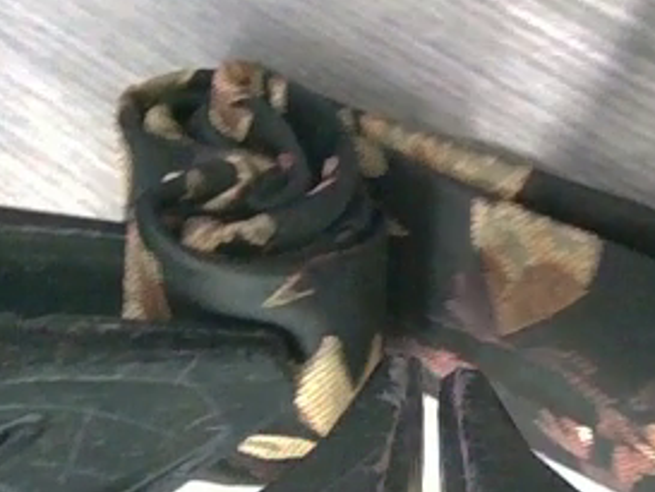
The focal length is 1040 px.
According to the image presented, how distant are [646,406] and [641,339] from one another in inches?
0.41

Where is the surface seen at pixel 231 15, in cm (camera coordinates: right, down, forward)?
(-1.6, -4.0, 18.6)

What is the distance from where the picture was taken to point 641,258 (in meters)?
0.15

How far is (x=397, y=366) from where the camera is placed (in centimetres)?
17.5

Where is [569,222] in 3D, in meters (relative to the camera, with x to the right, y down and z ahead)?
(0.037, -0.004, 0.156)

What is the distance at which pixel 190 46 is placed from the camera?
0.643 feet

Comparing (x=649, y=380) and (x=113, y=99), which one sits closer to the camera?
(x=649, y=380)

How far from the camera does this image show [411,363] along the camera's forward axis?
0.18 meters

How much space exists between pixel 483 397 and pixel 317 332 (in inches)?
1.21

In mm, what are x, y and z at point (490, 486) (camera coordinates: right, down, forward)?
(15, 22, 94)

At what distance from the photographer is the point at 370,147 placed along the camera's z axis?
17.4 centimetres

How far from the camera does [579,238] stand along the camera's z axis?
0.15 metres

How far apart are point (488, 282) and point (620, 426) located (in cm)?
3.0

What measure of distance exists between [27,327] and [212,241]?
27mm

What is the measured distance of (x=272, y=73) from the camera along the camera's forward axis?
0.584ft

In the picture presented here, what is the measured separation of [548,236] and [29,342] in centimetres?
7.5

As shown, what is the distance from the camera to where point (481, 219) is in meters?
0.16

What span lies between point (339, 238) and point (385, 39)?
36 millimetres

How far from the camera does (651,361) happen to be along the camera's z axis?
0.484 feet

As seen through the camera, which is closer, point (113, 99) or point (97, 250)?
point (97, 250)
